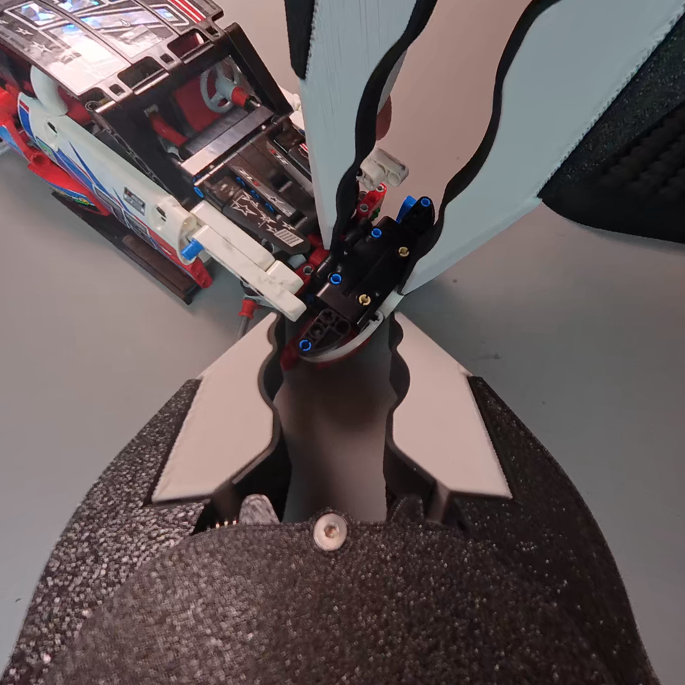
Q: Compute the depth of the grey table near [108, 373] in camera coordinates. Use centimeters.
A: 14.3 cm
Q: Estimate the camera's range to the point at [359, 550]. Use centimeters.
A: 4.9 cm
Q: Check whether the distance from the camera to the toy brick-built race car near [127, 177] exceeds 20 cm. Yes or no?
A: no
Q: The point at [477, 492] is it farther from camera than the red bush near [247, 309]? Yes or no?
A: no
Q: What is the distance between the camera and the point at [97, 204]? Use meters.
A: 0.150 m
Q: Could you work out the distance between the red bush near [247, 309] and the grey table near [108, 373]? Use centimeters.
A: 7.5 cm
